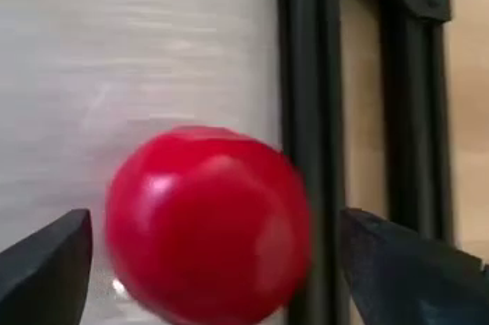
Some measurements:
In the camera image, which way does the gripper travel when it goes straight from the red tomato at pixel (208, 229) over to the black frame rail at pixel (308, 108): left or right?
1) left
2) right
-> 2
In pixel coordinates, is x of the black frame rail at pixel (308, 108) minus x of the red tomato at pixel (208, 229) negative or positive?
1) negative
2) positive
-> 2
Would the red tomato at pixel (208, 229) lead if the black frame rail at pixel (308, 108) and the red tomato at pixel (208, 229) got reeled in toward the camera together?
1) no
2) yes
-> 2
